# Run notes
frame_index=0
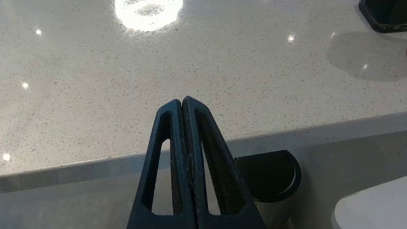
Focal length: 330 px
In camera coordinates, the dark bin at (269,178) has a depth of 0.955 m.
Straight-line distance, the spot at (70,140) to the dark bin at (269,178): 0.684 m.
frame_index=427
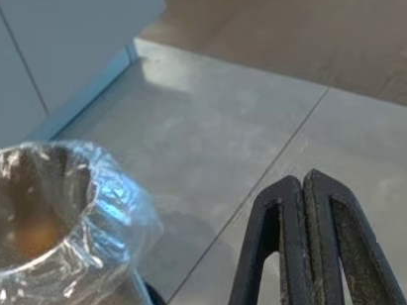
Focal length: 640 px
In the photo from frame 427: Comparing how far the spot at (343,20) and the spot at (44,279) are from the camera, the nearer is the spot at (44,279).
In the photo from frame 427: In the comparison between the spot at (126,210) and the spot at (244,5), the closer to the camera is the spot at (126,210).
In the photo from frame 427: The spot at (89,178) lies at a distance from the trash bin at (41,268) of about 0.128 m.
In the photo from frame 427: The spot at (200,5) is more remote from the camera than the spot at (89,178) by 0.736 m.
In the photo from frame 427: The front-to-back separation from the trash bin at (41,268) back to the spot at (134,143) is 0.539 m.
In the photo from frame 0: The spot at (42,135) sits 0.386 m from the camera.
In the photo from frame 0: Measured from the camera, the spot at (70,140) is 0.380 m away.
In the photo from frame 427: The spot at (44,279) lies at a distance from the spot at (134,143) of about 0.560 m.
